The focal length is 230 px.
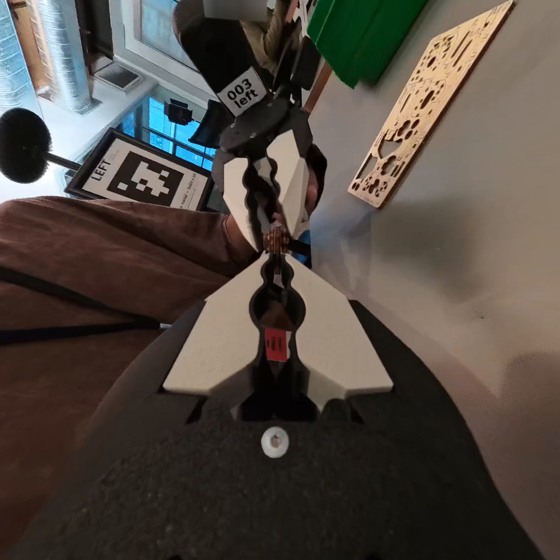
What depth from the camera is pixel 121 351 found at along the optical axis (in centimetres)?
26.7

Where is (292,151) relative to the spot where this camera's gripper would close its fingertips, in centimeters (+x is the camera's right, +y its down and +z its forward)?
(1.1, -8.5, 3.1)

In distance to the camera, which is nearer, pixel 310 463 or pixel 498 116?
pixel 310 463

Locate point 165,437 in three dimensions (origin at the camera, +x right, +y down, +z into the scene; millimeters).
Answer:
(-25, 34, 50)

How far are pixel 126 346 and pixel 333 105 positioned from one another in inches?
22.27

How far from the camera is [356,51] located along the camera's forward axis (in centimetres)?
30.8

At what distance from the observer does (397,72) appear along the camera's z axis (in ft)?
0.974

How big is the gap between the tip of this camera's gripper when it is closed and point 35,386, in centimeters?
25.9

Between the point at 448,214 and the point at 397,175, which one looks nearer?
the point at 448,214

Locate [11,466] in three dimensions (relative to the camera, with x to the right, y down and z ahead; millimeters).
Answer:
(-211, 147, 185)

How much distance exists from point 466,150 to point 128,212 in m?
0.415

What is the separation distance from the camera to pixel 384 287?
0.693 ft

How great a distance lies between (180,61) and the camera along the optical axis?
3.965m

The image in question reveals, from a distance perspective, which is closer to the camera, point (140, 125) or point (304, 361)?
point (304, 361)

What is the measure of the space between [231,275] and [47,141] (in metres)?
1.844

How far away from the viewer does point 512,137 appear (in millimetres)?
149

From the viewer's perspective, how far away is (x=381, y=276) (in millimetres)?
219

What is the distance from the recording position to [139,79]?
12.290 feet

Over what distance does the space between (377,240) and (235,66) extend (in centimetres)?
19.6

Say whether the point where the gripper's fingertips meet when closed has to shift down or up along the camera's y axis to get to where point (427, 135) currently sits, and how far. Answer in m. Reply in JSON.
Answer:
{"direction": "up", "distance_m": 0.117}

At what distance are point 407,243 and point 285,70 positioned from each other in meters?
1.652

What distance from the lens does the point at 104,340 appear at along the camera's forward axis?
265 mm

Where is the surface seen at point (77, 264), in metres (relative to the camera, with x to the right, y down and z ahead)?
(-0.248, -0.019, 0.287)

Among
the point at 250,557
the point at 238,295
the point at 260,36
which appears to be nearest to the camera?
the point at 250,557

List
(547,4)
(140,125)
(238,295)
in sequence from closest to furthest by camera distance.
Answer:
(238,295) → (547,4) → (140,125)

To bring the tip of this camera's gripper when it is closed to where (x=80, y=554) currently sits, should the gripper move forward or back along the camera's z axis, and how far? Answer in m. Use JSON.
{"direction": "back", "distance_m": 0.116}
